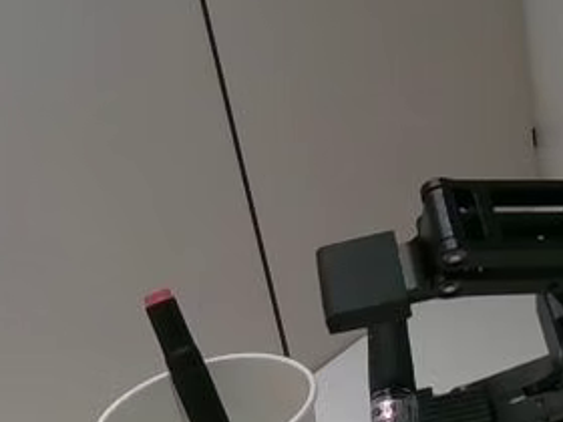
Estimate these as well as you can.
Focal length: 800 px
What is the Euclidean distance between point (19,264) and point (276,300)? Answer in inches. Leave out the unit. 7.2
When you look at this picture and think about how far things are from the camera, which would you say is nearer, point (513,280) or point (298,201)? point (513,280)
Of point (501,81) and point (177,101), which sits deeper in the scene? point (501,81)
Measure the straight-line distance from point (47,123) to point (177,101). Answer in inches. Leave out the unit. 3.3
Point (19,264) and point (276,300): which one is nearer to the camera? point (19,264)
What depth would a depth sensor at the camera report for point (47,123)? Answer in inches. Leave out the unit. 16.2
